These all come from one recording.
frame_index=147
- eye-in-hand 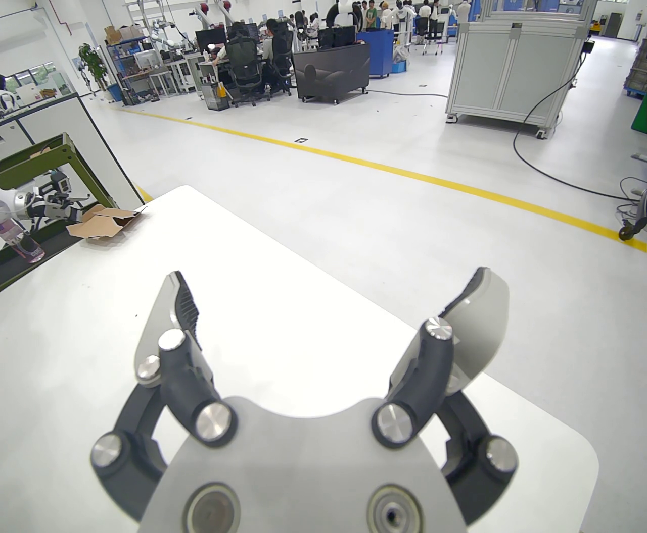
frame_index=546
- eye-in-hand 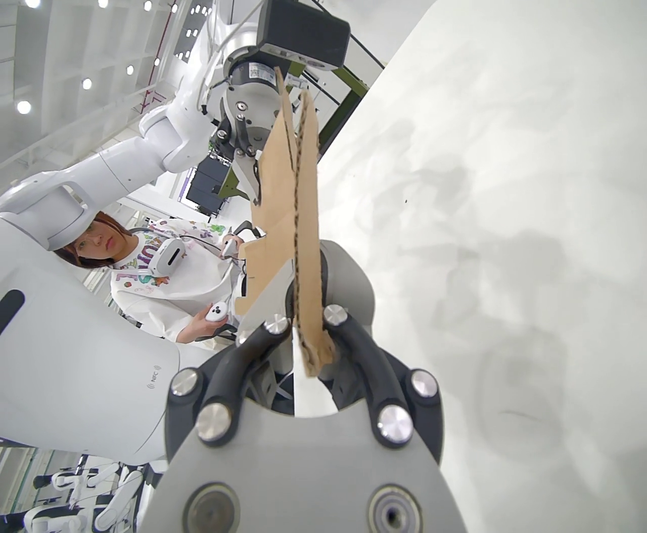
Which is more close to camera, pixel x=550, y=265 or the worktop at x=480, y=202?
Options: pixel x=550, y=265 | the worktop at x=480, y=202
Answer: pixel x=550, y=265
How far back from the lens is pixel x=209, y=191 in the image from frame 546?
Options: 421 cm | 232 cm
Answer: 421 cm
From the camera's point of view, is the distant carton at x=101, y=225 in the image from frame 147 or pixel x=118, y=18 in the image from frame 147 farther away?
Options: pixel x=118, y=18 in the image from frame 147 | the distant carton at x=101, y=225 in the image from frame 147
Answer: pixel x=118, y=18 in the image from frame 147
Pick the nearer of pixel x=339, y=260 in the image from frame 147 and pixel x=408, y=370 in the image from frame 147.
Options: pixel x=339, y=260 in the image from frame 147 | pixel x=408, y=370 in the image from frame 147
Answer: pixel x=408, y=370 in the image from frame 147
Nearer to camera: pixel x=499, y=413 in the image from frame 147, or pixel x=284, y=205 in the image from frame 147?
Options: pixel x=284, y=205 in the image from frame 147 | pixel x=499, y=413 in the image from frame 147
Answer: pixel x=499, y=413 in the image from frame 147
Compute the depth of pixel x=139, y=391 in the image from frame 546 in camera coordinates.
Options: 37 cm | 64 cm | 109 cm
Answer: 37 cm
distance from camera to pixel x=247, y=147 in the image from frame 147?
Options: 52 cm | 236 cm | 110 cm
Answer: 236 cm
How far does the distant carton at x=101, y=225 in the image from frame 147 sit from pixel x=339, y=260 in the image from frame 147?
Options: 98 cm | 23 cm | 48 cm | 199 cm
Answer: 98 cm
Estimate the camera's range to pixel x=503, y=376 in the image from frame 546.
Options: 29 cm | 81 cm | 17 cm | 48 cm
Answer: 17 cm
